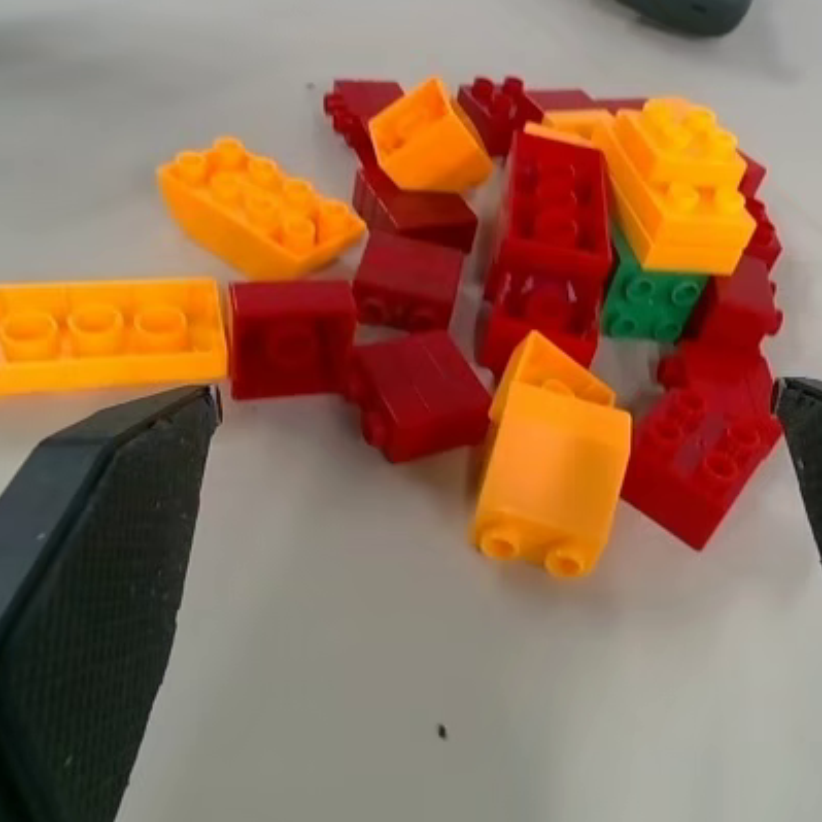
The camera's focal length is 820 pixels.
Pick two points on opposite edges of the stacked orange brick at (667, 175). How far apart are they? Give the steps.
Actual size ≈ 6.1 cm
Opposite edges: (620, 111), (735, 267)
Size in pixels = √((735 − 620)² + (267 − 111)²) = 194 px
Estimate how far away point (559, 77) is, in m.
0.400
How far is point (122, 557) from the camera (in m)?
0.073
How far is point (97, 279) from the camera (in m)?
0.227
